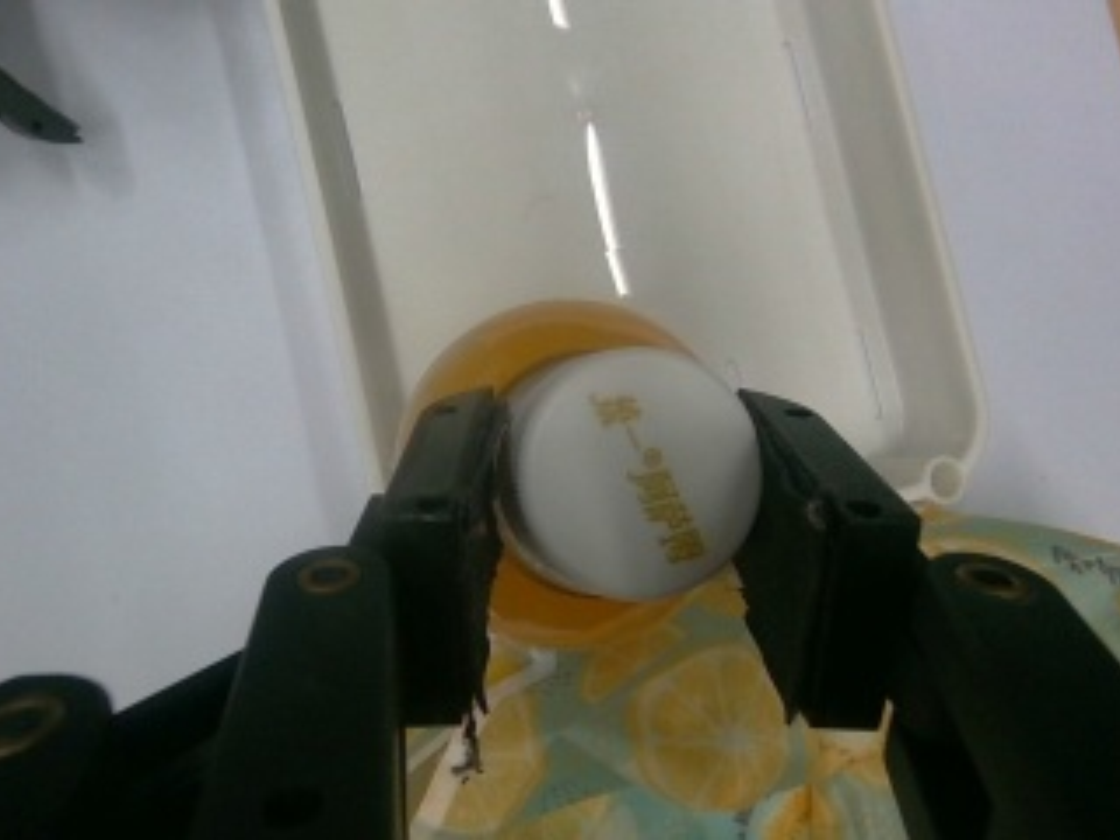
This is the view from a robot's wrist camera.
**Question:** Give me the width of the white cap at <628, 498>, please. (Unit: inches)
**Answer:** 1.2 in

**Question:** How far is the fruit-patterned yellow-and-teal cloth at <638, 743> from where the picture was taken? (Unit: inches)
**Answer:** 7.4 in

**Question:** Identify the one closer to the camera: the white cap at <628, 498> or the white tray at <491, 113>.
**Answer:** The white cap

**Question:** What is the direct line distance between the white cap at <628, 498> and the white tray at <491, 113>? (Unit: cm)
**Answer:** 21.3 cm

